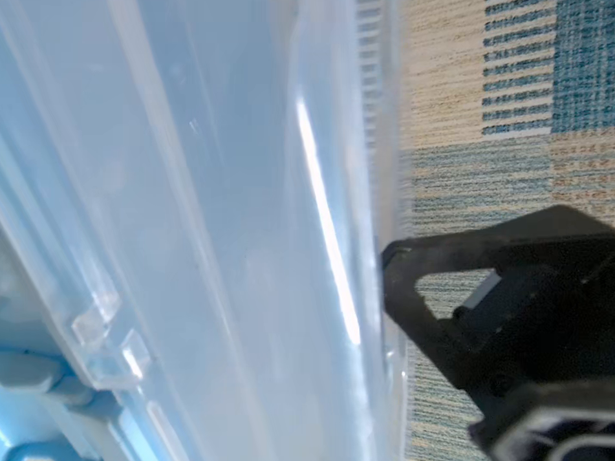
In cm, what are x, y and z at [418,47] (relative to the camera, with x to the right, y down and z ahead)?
(11.9, -20.2, 61.1)

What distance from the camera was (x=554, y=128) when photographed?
0.591 m

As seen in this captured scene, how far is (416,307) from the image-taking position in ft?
0.491

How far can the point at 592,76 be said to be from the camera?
579mm

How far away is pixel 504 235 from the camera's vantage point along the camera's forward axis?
0.153 metres

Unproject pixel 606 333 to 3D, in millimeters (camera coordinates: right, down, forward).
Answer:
(86, 31, 169)

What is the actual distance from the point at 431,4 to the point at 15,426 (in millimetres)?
614

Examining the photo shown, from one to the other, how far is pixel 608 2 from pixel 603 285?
0.495 meters

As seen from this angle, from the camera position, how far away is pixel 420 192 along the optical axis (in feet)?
2.068

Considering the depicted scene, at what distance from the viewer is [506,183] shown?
608mm

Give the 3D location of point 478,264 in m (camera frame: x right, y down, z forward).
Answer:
(0.046, 0.010, 0.147)

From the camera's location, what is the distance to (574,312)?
0.176 meters

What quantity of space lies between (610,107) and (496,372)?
1.593 ft

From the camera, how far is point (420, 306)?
149 millimetres

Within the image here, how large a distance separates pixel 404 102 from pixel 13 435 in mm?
581

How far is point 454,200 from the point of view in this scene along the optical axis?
62.2 cm
